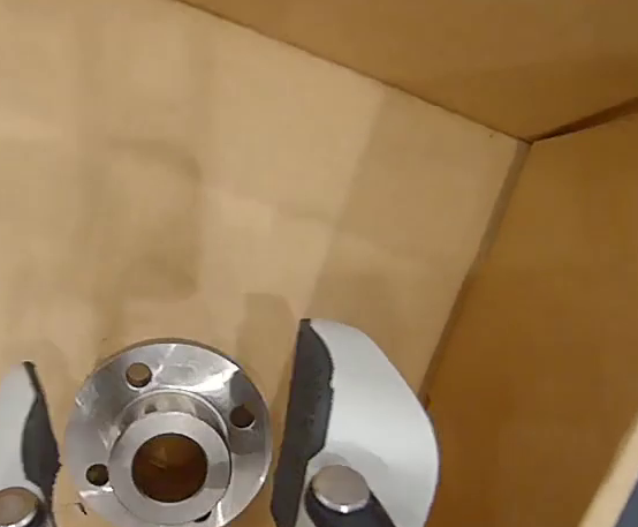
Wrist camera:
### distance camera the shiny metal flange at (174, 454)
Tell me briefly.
From the lens, the shiny metal flange at (174, 454) is about 5.3 in away.

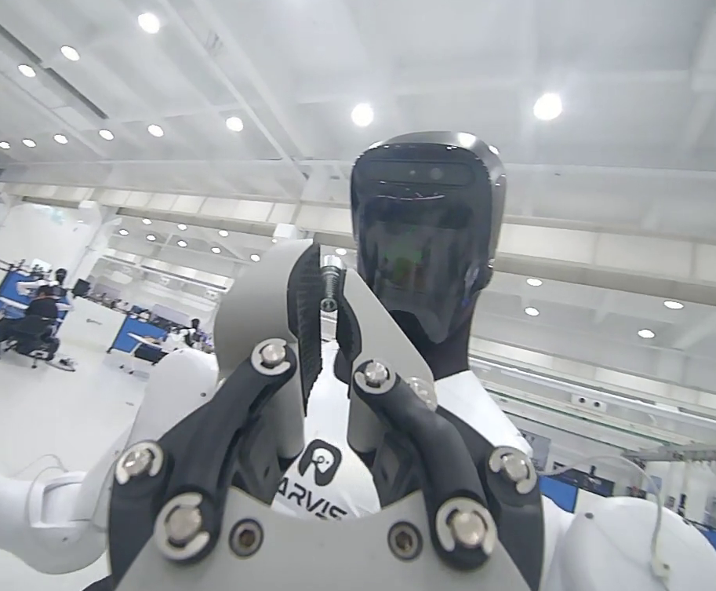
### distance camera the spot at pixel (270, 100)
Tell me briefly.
From the lens, the spot at pixel (270, 100) is about 167.0 in away.

